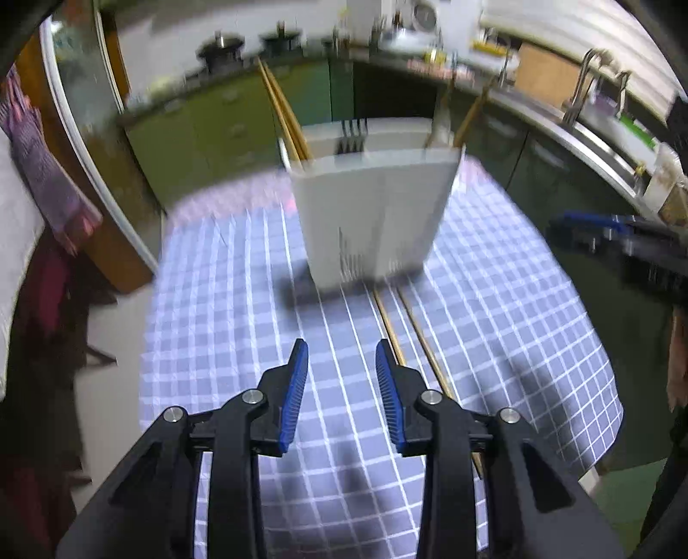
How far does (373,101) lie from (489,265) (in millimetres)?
1211

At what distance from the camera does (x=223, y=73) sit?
1.006 metres

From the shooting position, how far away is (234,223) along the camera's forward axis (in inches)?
14.77

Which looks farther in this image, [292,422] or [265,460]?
[265,460]

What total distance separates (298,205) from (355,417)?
0.192m

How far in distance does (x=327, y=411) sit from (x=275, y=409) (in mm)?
171

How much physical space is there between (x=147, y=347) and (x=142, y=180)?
1506mm

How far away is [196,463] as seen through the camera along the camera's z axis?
0.058 m

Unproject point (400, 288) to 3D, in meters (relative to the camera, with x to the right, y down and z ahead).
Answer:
(0.069, 0.006, 0.301)

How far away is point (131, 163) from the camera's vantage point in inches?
40.79

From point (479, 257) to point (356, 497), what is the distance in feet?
1.053

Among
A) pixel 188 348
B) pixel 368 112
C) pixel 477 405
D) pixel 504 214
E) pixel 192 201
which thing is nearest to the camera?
pixel 477 405

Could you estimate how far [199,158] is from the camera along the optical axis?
1.329 m

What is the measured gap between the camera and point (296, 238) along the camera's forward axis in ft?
1.149

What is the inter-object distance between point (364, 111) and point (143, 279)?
1.504 metres

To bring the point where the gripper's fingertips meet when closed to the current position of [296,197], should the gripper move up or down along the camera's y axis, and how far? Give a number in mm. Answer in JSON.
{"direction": "up", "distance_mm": 98}

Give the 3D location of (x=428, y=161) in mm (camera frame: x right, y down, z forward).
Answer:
(65, -91, 176)

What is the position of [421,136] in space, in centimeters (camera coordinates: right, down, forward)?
(7.6, -13.8, 21.5)

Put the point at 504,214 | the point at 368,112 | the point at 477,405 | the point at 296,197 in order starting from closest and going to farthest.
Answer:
the point at 296,197 → the point at 477,405 → the point at 504,214 → the point at 368,112

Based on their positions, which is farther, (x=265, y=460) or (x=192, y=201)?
(x=192, y=201)

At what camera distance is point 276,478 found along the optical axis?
0.619 ft

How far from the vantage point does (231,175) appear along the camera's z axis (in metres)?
1.556

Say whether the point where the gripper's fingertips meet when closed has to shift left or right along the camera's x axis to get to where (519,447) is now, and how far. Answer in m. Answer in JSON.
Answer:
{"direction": "right", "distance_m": 0.050}

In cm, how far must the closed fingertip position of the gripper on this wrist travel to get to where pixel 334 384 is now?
12.9

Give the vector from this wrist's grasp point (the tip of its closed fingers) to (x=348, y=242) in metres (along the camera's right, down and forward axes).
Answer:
(0.007, -0.071, 0.105)

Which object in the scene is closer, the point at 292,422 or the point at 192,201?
the point at 292,422

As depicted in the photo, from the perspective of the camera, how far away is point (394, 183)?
18.7 cm
